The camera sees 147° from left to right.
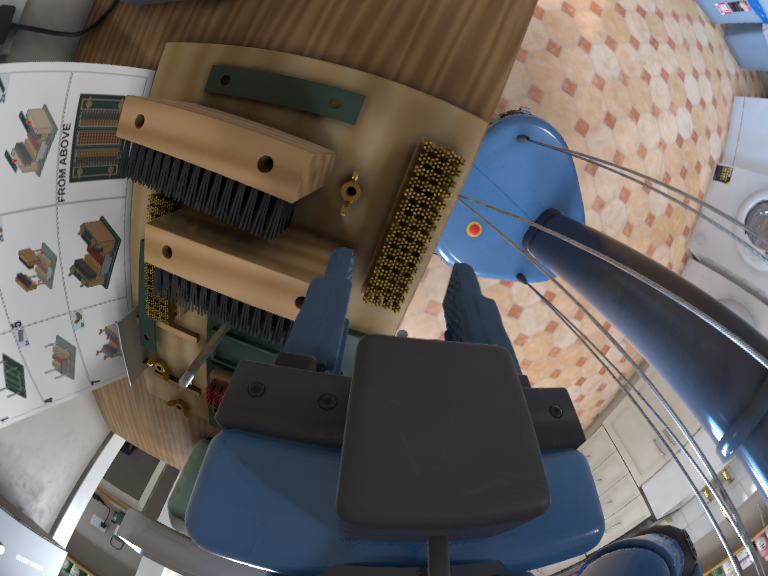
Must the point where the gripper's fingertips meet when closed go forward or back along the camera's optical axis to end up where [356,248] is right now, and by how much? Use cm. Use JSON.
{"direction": "forward", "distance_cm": 10.2}

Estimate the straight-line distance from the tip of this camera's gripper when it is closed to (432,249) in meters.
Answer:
0.111

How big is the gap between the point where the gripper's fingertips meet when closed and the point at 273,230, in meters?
0.081

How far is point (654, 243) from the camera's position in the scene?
112.4cm

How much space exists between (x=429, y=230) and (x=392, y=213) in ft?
0.108

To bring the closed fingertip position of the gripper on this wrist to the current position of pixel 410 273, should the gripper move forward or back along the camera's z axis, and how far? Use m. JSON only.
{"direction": "forward", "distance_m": 0.086}

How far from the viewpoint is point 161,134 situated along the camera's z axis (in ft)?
0.436

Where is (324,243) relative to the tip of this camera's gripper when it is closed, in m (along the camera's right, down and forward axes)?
(-0.058, -0.031, 0.085)

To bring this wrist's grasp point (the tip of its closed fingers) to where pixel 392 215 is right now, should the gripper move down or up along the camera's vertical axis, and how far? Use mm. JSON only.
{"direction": "up", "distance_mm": 51}

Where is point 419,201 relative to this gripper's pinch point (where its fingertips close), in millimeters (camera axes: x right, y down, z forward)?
(16, -56, 47)

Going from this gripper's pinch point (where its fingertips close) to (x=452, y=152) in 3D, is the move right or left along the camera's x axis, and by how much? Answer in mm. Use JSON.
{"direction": "right", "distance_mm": 39}

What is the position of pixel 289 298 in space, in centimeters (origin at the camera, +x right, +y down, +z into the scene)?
(-5.9, 0.7, 18.0)

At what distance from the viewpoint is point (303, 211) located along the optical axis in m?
0.246

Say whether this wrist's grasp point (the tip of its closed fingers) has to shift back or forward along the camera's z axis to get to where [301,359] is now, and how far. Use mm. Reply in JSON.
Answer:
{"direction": "back", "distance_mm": 73}

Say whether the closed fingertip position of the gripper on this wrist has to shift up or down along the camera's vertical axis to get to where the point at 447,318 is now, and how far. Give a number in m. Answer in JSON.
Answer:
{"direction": "down", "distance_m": 0.021}

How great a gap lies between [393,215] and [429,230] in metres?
0.032

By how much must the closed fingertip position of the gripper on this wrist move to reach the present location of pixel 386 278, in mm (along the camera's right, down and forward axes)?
(-7, -2, 78)

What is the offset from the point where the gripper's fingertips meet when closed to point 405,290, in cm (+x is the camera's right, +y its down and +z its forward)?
(0.8, 0.7, 7.9)

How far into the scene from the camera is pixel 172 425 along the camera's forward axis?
420 mm

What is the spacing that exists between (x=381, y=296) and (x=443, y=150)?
13.1cm
